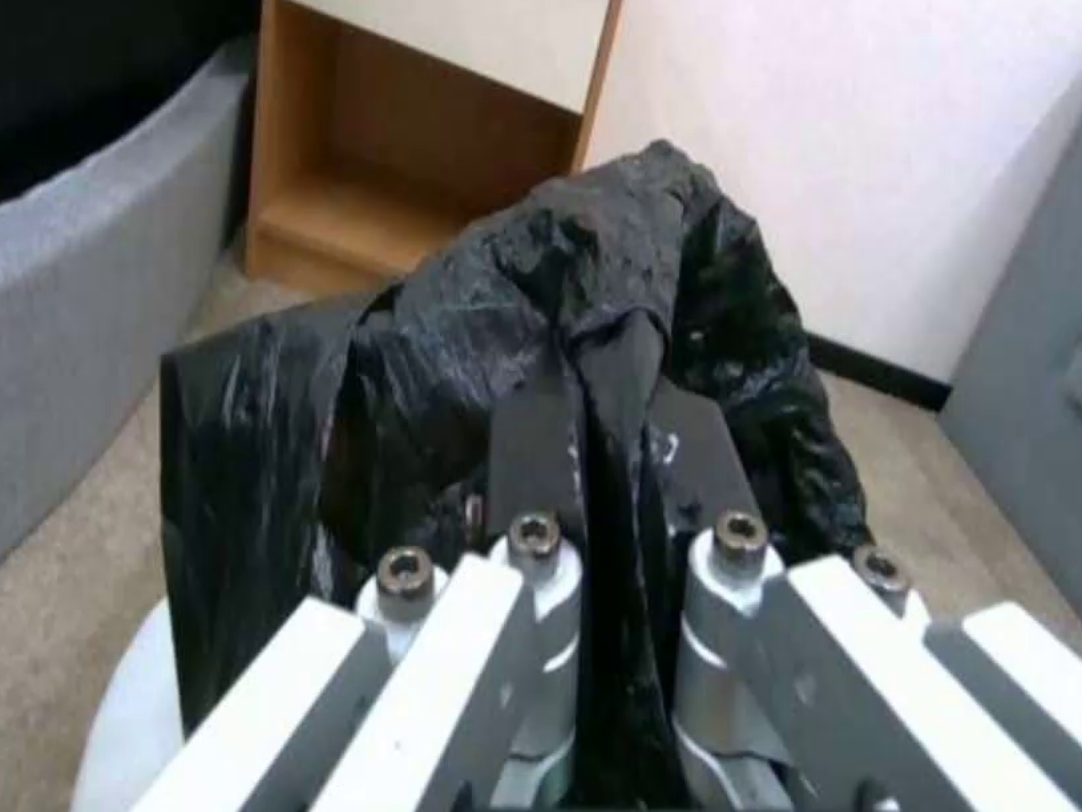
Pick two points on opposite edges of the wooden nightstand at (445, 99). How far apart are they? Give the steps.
True size ≈ 40.8 cm
Endpoints: (258, 87), (595, 109)
Size in pixels = √((595 − 258)² + (109 − 87)²) = 338 px
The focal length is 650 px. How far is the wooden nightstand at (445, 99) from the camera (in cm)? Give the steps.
Distance from the camera = focal length × true size / size in pixels = 650 × 40.8 / 338 = 78.5 cm
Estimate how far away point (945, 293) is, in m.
1.22
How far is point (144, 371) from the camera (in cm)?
65.0
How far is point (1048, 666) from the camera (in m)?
0.07
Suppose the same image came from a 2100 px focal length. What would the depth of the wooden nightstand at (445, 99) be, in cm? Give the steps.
Distance from the camera = focal length × true size / size in pixels = 2100 × 40.8 / 338 = 253.5 cm
